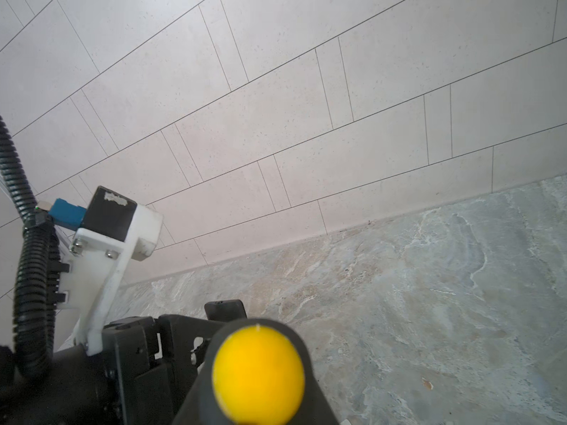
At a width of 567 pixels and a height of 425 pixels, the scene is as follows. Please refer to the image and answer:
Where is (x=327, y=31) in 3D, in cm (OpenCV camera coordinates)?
(6.7, -27.6, 42.5)

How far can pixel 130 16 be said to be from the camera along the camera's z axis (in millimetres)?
416

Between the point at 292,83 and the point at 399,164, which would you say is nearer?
the point at 292,83

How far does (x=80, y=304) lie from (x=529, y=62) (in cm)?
63.7

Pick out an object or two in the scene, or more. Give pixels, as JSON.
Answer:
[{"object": "screwdriver", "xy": [258, 374]}]

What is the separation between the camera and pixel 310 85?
0.460m

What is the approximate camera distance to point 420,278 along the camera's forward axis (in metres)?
0.384

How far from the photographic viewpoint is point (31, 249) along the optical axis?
0.102 m

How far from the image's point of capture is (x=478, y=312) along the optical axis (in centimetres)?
31.9

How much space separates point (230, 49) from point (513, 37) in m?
0.434

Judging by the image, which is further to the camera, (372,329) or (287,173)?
(287,173)

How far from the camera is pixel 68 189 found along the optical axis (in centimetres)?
56.9

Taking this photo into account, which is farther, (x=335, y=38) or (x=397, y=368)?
(x=335, y=38)

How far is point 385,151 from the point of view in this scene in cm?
50.6

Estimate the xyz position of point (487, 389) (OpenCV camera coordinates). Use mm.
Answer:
(195, 161, 253)

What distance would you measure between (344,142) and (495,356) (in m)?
0.365

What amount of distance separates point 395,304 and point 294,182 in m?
0.292

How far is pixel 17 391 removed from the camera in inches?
3.11
